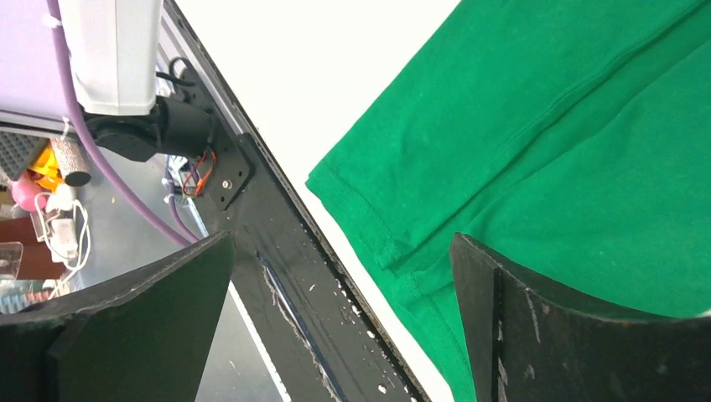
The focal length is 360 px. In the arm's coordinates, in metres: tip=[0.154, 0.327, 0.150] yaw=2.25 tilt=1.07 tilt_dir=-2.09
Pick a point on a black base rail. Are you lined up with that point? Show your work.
Black base rail: at (285, 260)
Spot straight below the gripper: (449, 236)
Offset right in the picture ≈ -0.170 m
Offset up in the picture ≈ -0.024 m
Picture right, in the arm's axes = (cos(yaw), sin(yaw)) = (cos(2.25), sin(2.25)) = (-0.628, 0.778)
Picture up, in the arm's axes = (-sin(yaw), cos(yaw)) = (-0.778, -0.628)
Move = offset right × picture right + offset up × picture up = -0.170 × (-0.628, 0.778) + (-0.024) × (-0.778, -0.628) = (0.125, -0.117) m
Goal = tip + move = (0.154, 0.327) + (0.125, -0.117) = (0.279, 0.210) m
Length of the move = √(0.125² + (-0.117)²) = 0.171 m
Lined up (within 0.02 m)? 0.171 ≥ 0.02, so no
